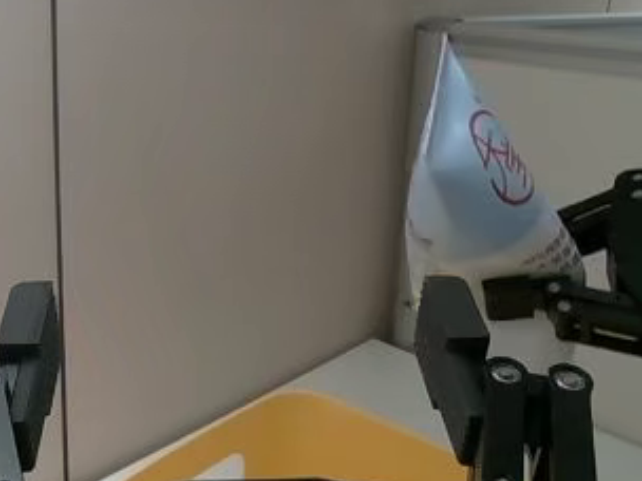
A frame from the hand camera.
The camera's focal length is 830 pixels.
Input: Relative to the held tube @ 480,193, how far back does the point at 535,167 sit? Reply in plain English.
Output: Estimated 0.50 m.
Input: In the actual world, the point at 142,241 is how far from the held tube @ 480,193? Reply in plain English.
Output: The distance is about 0.39 m.
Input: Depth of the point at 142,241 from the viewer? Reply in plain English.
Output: It's about 0.64 m away.
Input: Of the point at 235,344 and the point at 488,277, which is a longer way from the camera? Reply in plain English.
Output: the point at 235,344
